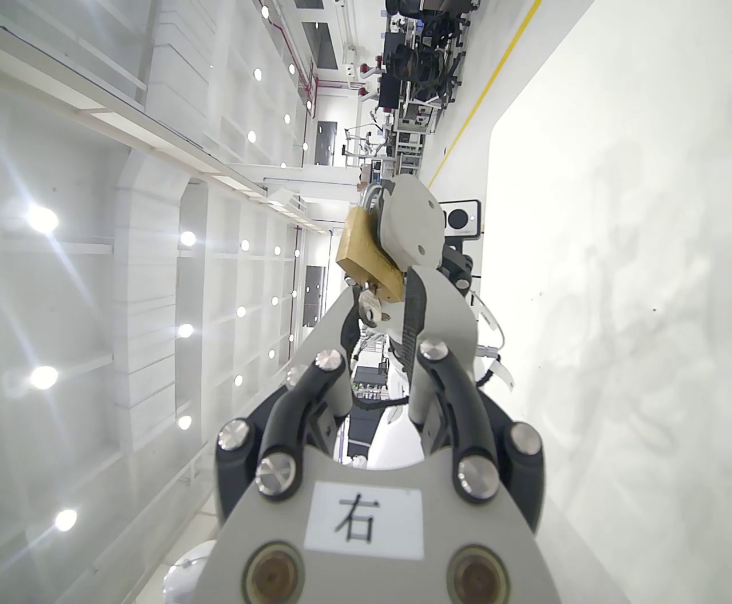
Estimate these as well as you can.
Please report the distance between the lens and the shackle at pixel (x=371, y=194). Measure in inches. Answer in a sentence. I'd estimate 6.6 inches.
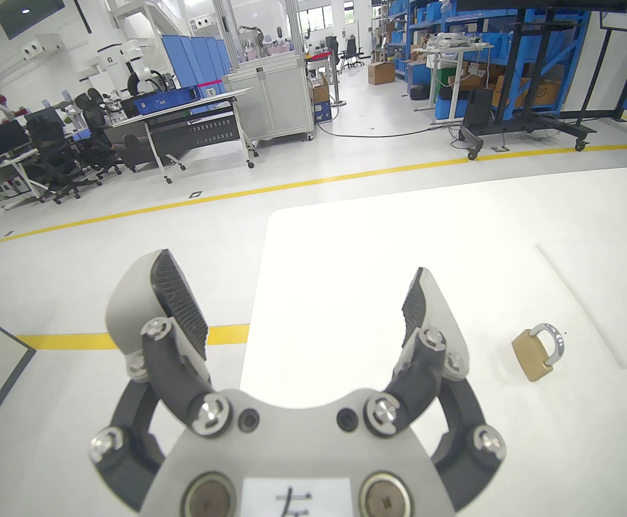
Please report the distance between the lens and the brass padlock at pixel (x=532, y=355). Measure in inches. Answer in a sentence. I'd estimate 8.9 inches.
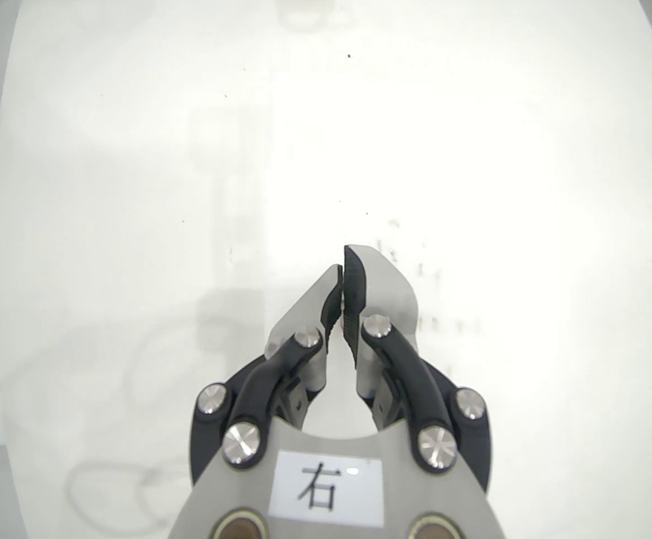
Please report the distance between the lens and the point at (x=151, y=336). Measure in inches. Answer in a sentence. I'd estimate 6.2 inches.
